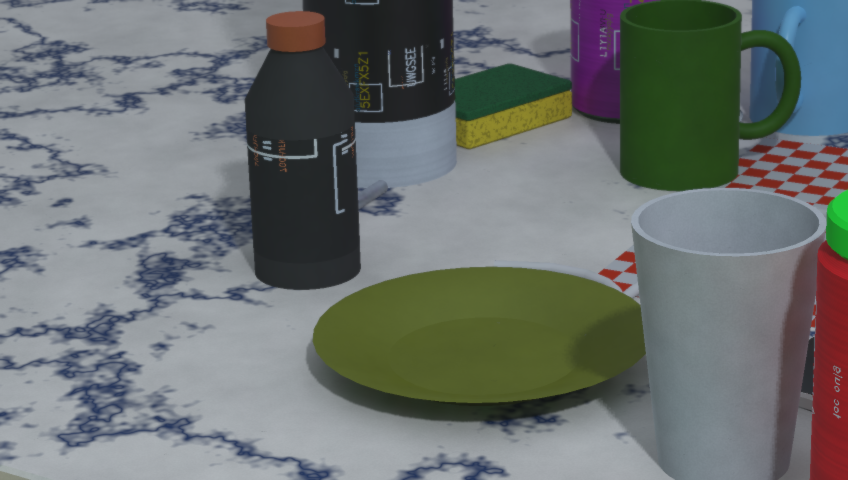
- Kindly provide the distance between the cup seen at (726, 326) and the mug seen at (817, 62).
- 0.49 meters
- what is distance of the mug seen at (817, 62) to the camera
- 1.39 meters
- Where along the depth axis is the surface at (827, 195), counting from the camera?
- 1.31 meters
